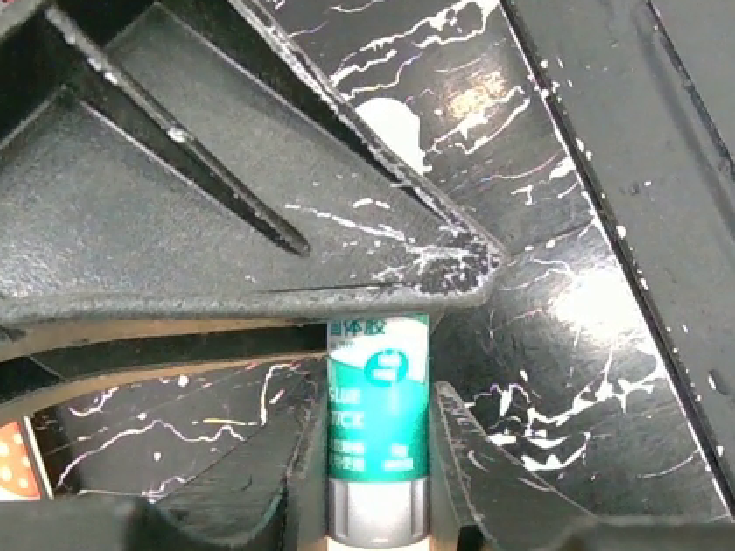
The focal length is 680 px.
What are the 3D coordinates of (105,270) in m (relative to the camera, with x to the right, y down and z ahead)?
(-0.038, -0.001, 0.101)

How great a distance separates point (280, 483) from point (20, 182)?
58mm

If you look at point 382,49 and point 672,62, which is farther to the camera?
point 382,49

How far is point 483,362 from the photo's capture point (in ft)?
1.150

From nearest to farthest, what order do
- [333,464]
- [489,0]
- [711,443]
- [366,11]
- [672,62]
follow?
[333,464]
[711,443]
[672,62]
[489,0]
[366,11]

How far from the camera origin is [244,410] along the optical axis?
396mm

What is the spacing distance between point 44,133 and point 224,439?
12.51 inches

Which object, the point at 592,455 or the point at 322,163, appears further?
the point at 592,455

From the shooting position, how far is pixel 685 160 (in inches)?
12.94

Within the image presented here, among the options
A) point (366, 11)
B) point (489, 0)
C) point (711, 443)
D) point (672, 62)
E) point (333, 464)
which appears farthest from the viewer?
point (366, 11)

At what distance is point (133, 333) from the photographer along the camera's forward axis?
0.105m

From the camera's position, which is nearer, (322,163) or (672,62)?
(322,163)

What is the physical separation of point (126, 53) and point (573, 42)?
0.986 feet

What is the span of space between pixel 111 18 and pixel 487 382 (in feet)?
0.912

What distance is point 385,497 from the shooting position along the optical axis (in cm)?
11.8

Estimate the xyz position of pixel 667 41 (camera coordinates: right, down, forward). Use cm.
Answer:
(15.1, -11.8, 34.1)

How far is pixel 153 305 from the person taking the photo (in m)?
0.097

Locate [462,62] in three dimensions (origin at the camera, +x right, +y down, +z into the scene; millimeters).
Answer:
(53, -118, 381)

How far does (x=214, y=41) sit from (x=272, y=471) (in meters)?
0.069

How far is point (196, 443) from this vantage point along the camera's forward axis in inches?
15.91

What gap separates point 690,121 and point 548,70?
3.02 inches

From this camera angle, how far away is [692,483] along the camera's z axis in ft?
1.003

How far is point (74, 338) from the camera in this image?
0.100 meters
